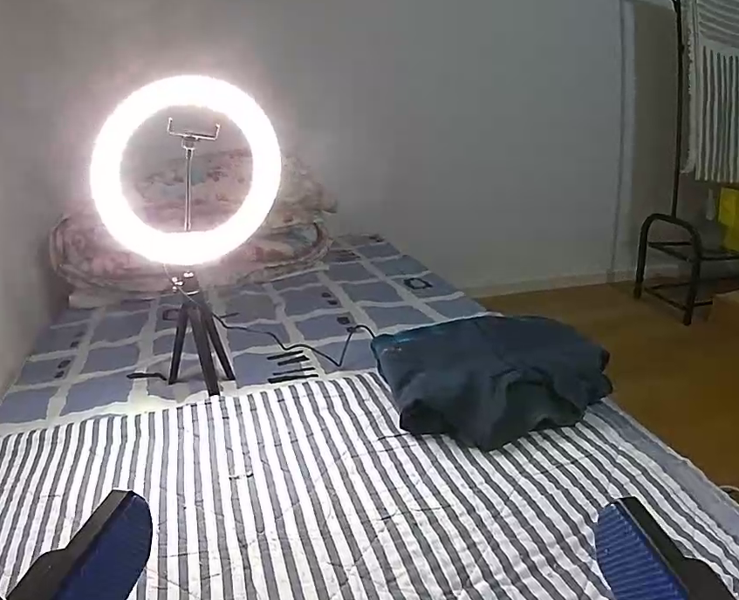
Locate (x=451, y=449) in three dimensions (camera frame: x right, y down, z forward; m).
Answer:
(0.104, 0.187, 0.657)

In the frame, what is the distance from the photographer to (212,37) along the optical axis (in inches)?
59.17

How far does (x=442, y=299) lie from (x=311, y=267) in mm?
366

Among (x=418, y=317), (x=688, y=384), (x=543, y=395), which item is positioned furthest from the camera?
(x=688, y=384)

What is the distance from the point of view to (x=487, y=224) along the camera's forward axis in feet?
6.721

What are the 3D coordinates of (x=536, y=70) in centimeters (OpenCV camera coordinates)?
(63.9, -90.2, 190.1)

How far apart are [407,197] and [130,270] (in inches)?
40.46

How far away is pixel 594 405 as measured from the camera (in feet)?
2.407

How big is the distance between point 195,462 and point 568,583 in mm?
467

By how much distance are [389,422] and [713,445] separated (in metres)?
1.027

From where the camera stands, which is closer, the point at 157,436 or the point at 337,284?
the point at 157,436

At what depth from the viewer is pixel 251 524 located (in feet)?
1.804

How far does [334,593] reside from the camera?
0.456 m

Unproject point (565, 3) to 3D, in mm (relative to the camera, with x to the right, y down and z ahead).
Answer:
(776, -1203, 1837)

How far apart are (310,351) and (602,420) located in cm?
49.9

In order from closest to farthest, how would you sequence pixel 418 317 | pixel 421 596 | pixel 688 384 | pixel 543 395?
pixel 421 596, pixel 543 395, pixel 418 317, pixel 688 384

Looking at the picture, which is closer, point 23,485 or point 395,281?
point 23,485

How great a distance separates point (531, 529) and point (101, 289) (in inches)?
43.22

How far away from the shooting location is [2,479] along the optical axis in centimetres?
59.8

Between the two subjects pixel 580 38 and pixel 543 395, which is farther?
pixel 580 38

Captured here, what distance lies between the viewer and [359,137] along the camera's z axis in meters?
1.761

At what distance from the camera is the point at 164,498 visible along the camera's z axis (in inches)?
22.92

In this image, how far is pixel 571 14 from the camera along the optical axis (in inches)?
73.34
